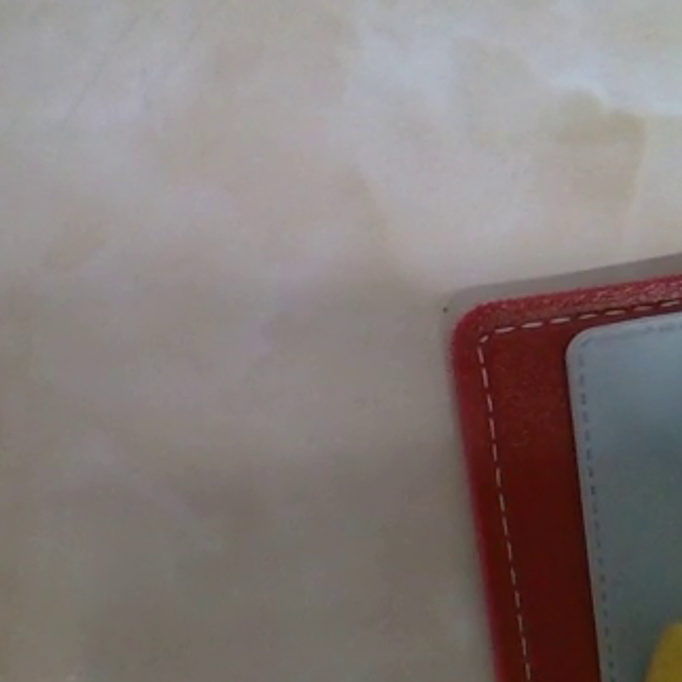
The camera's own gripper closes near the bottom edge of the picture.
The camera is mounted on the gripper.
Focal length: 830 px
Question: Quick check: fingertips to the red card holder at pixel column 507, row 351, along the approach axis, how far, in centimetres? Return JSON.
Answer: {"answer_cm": 1.7}

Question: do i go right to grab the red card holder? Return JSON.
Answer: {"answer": true}

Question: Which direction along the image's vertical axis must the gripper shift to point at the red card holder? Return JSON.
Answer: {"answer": "up"}

